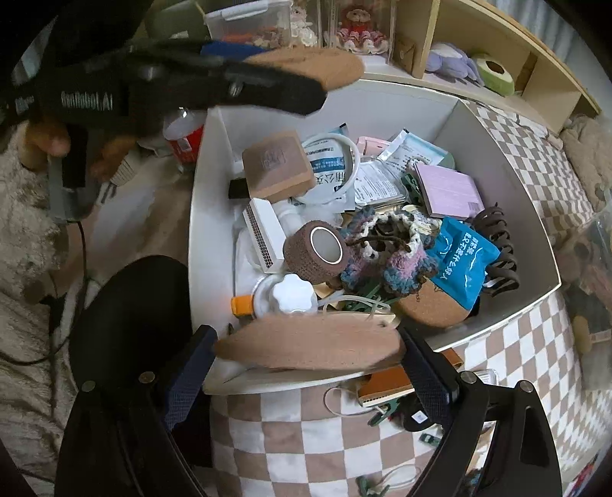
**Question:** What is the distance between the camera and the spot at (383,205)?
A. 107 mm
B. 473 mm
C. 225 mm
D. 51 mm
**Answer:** C. 225 mm

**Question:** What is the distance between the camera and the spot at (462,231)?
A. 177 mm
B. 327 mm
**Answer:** A. 177 mm

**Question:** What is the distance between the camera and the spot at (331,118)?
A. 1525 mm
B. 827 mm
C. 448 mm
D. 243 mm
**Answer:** D. 243 mm

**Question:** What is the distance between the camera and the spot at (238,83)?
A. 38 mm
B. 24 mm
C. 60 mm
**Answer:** C. 60 mm

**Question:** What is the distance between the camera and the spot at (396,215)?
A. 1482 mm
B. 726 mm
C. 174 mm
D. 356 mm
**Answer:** C. 174 mm

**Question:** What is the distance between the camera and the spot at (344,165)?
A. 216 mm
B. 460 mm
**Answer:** A. 216 mm

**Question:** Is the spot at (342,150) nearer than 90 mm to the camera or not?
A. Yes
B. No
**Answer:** B. No

